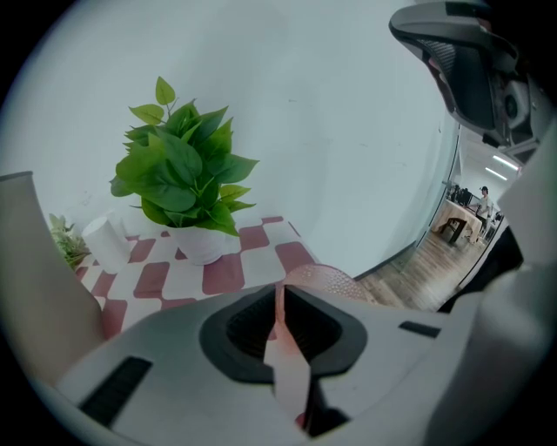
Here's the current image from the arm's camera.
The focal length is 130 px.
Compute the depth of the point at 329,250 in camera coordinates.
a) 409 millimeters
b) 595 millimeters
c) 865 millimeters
b

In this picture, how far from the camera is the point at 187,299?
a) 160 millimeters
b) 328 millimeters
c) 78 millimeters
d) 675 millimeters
a

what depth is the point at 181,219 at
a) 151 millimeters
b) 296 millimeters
a

